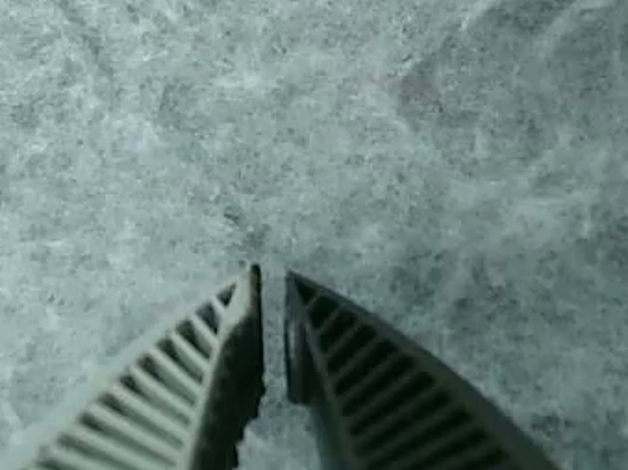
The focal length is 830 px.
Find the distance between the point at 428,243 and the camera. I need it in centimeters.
14.8 cm.
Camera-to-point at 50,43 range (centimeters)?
16.0 cm.
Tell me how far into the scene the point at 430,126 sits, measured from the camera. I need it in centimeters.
15.1 cm.
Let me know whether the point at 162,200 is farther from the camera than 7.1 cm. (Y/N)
Y.
